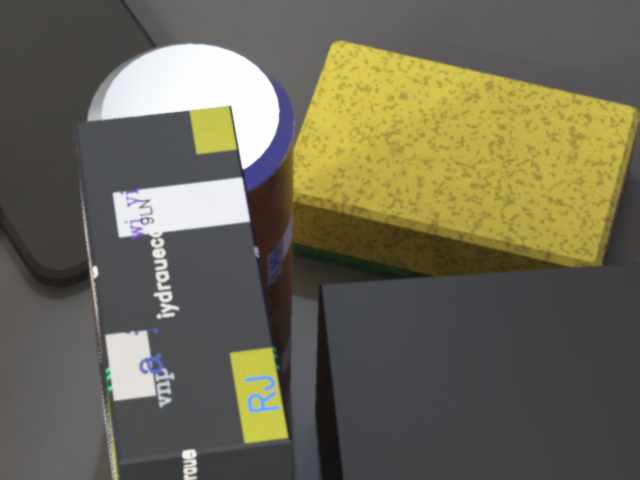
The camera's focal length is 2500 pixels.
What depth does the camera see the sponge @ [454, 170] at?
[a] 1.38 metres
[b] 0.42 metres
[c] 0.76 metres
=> c
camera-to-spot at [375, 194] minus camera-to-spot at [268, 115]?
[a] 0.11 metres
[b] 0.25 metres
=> a
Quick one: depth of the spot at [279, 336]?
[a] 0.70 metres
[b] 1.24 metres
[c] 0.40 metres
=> a
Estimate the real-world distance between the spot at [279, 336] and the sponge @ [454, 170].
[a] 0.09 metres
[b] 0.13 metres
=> a
